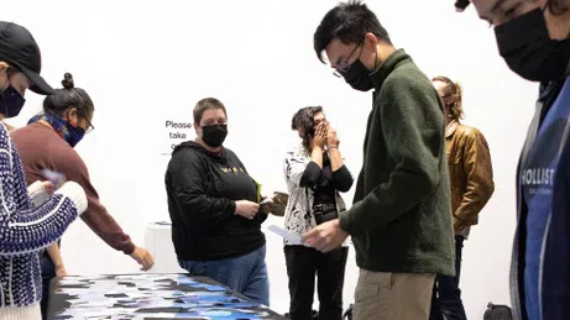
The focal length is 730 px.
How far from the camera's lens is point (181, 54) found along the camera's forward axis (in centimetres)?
435

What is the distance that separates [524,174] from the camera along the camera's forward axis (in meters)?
1.07

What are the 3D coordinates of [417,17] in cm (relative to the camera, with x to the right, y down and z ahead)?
(82, -89, 471)

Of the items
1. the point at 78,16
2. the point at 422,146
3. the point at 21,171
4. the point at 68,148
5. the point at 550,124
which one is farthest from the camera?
the point at 78,16

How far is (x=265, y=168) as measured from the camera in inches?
175

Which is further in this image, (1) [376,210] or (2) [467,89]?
(2) [467,89]

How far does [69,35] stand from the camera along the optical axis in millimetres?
4159

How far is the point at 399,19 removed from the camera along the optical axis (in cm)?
469

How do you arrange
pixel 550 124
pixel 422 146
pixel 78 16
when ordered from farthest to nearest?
pixel 78 16
pixel 422 146
pixel 550 124

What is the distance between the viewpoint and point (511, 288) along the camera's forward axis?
1.09 metres

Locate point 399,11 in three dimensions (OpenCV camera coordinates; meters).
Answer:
(0.71, -0.92, 4.69)

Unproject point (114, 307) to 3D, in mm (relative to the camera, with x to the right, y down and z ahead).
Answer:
(-455, 392, 1910)

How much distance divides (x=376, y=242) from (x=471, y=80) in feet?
10.1

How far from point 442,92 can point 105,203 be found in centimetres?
198

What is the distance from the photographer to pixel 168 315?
178 cm

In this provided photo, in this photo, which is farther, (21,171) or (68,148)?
(68,148)

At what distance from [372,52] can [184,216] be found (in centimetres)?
108

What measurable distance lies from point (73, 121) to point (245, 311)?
95cm

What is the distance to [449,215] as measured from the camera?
2002mm

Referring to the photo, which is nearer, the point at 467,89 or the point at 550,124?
the point at 550,124

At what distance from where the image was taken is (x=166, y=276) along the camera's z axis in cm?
264

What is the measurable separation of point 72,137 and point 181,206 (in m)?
0.50

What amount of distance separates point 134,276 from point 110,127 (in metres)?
1.72
